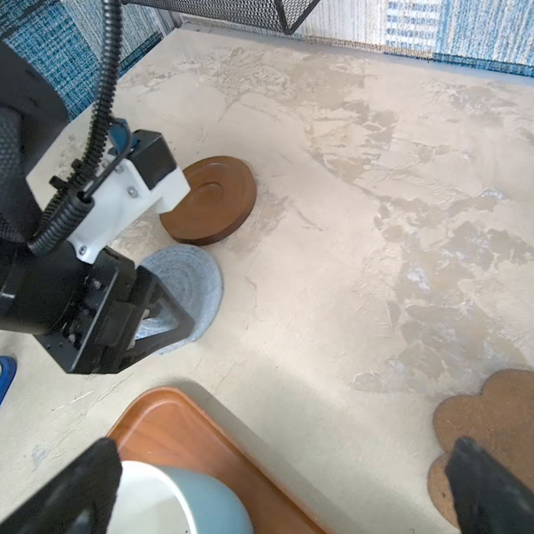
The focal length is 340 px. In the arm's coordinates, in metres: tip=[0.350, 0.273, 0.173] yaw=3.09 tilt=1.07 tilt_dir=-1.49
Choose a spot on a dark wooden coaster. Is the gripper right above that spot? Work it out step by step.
Dark wooden coaster: at (211, 212)
Where the gripper would land: (336, 488)
Error right in the picture ≈ -0.107 m
Error up in the picture ≈ 0.232 m
Picture right, in the arm's axes = (cos(yaw), sin(yaw)) = (cos(3.09), sin(3.09)) = (-0.999, 0.052)
Picture up, in the arm's axes = (-sin(yaw), cos(yaw)) = (-0.052, -0.999)
Move = error right · picture right + error up · picture up = -0.107 · (-0.999, 0.052) + 0.232 · (-0.052, -0.999) = (0.095, -0.237) m
New position = tip + move = (0.350, 0.273) + (0.095, -0.237) = (0.445, 0.036) m
Distance to move = √(0.095² + (-0.237)²) = 0.255 m
Lined up (within 0.02 m)? 0.255 ≥ 0.02, so no
